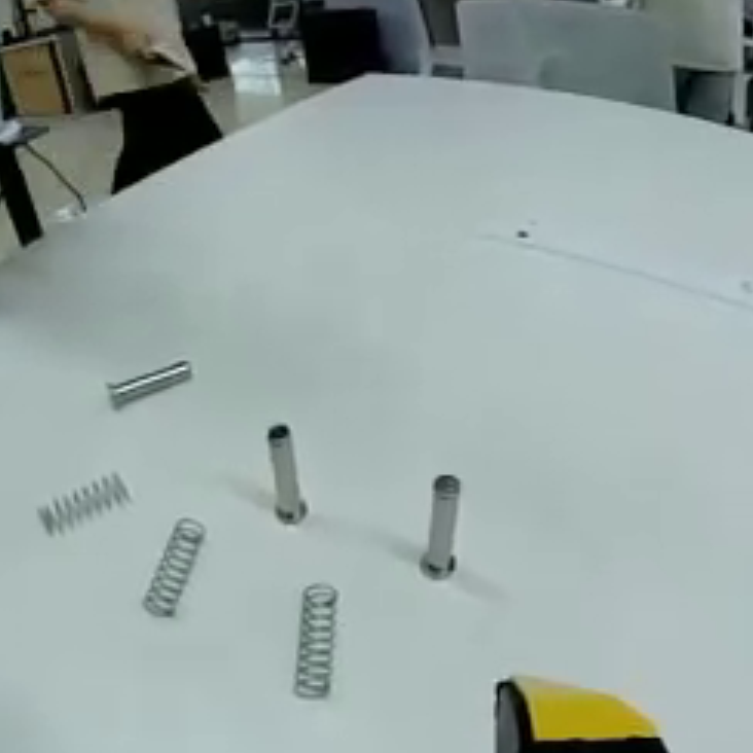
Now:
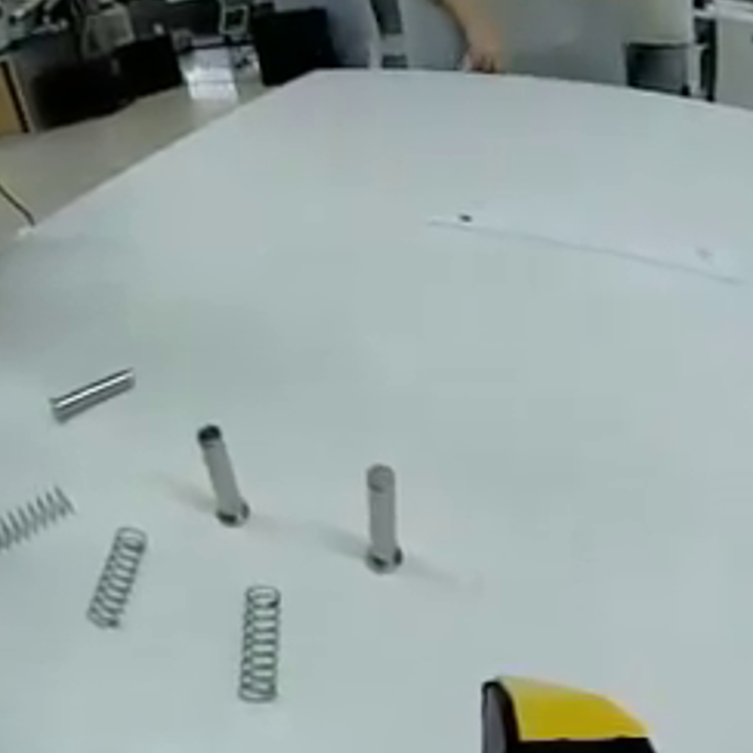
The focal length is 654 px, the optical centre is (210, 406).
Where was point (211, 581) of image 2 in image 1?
[268, 577]
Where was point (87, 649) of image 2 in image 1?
[141, 639]
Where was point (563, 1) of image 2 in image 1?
[616, 22]
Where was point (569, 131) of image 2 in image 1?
[621, 154]
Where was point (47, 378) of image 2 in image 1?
[104, 363]
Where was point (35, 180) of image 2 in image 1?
[82, 162]
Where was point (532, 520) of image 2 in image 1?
[578, 537]
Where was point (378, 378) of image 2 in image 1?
[434, 388]
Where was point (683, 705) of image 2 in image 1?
[710, 724]
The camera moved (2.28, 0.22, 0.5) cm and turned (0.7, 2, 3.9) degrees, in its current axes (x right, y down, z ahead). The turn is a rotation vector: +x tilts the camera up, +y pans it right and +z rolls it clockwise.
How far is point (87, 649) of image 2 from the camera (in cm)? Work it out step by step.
Same point in image 1: (141, 639)
Lens distortion: too large to triangulate
Depth by eye: about 29.0 cm
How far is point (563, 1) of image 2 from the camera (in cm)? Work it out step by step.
Same point in image 1: (616, 22)
Lens distortion: too large to triangulate
Depth by eye: about 98.4 cm
